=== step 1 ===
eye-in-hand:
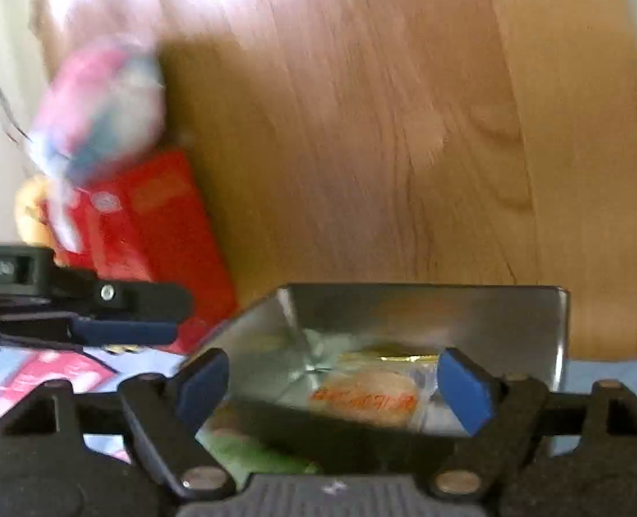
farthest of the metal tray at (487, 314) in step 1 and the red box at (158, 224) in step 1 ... red box
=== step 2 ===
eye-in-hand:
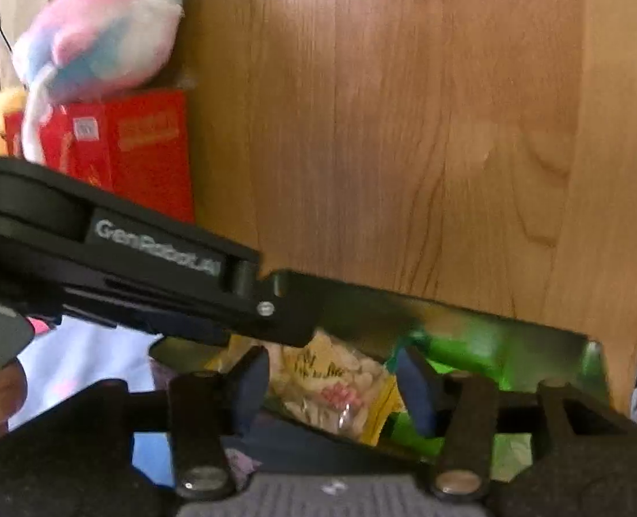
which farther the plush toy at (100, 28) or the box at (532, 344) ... plush toy
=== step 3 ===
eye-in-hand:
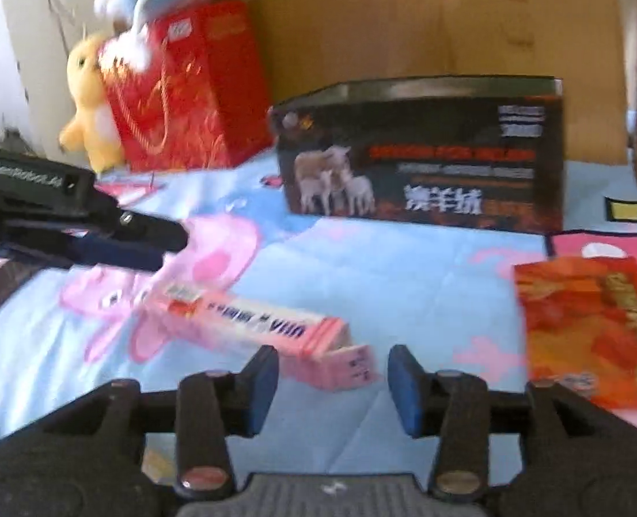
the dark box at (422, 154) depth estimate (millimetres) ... 248
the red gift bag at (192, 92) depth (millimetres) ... 447
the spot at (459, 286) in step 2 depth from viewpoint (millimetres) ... 323
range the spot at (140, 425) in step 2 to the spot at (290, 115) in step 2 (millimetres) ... 294
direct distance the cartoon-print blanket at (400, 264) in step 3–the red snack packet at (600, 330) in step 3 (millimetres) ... 118
